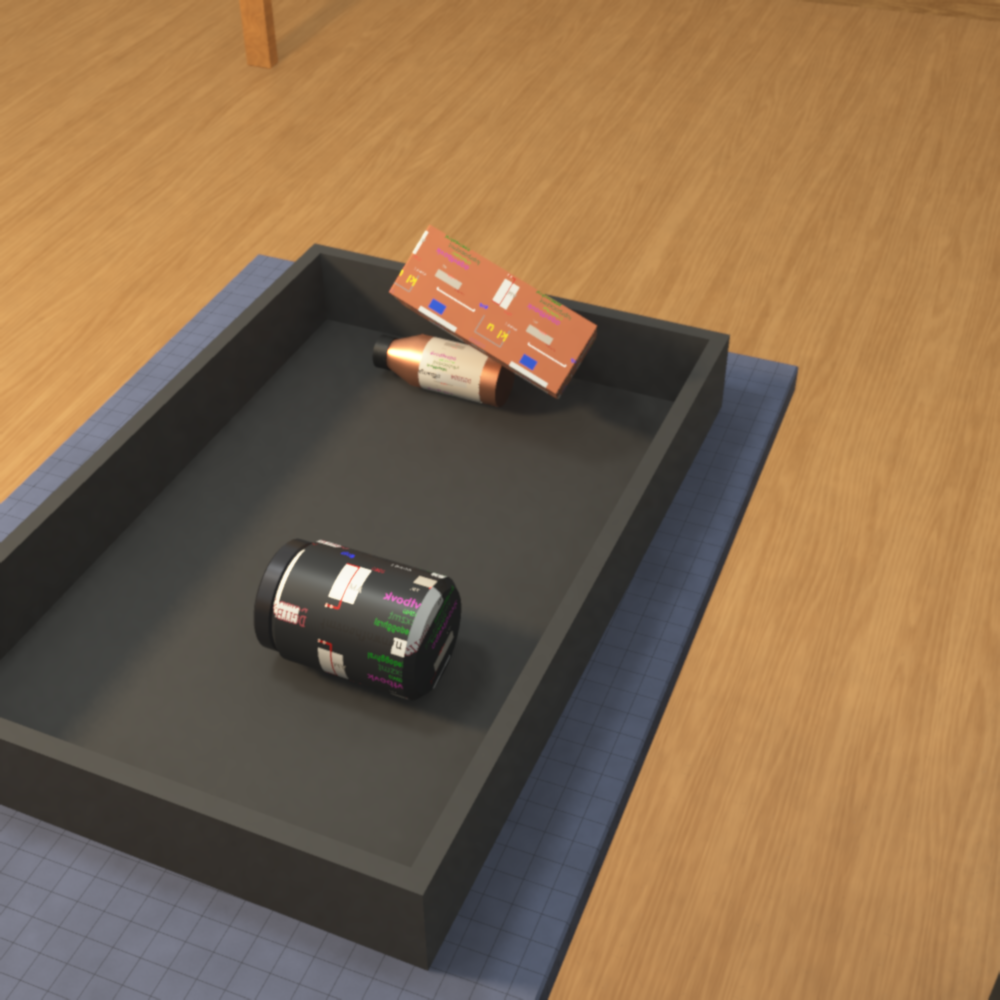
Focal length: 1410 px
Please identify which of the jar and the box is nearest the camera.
The jar
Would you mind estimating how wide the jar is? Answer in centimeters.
Approximately 8.5 centimetres
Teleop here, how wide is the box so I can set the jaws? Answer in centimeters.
Approximately 6.4 centimetres
